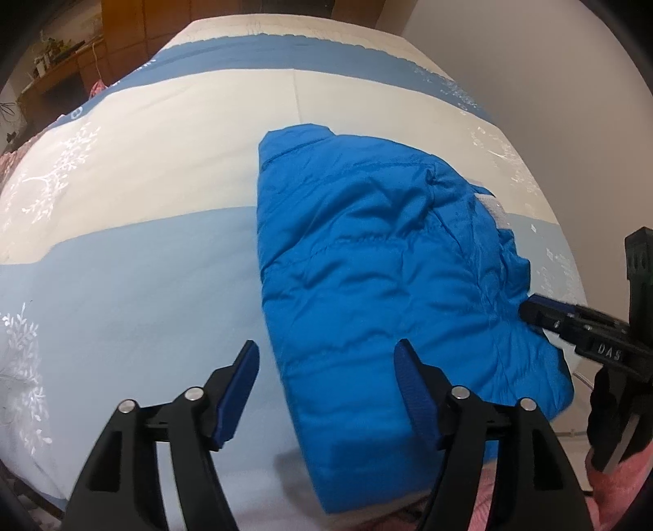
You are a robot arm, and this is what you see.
In camera coordinates, the spot at pixel column 154, row 155 has a depth of 23.6 cm.
In this image, the depth of the spot at pixel column 295, row 138 is roughly 20.5 cm.
The distance between the lens and the spot at pixel column 209, row 87 is 30.3 cm.
